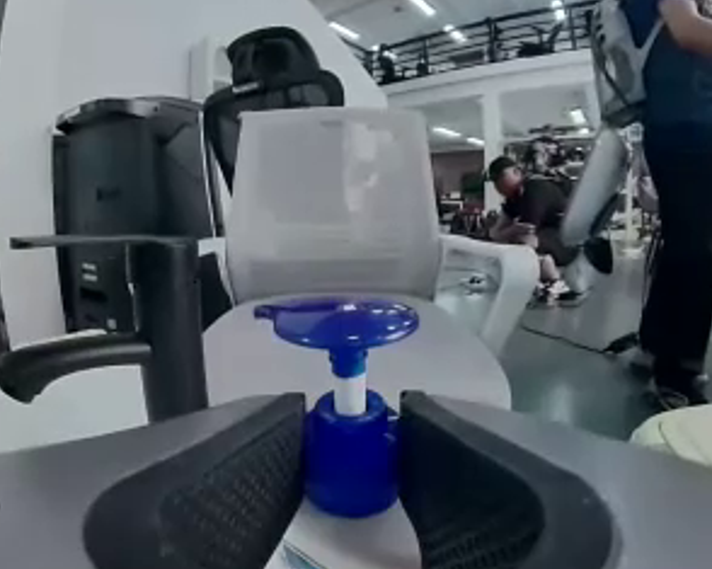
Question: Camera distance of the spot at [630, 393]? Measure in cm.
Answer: 106.1 centimetres

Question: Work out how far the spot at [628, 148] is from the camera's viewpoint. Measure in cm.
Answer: 95.7 centimetres

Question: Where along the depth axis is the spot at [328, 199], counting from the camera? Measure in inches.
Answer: 32.1 inches

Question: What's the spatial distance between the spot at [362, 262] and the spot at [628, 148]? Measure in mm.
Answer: 939 millimetres

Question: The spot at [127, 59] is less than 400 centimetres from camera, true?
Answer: Yes

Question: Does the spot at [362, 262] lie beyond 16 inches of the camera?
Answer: Yes

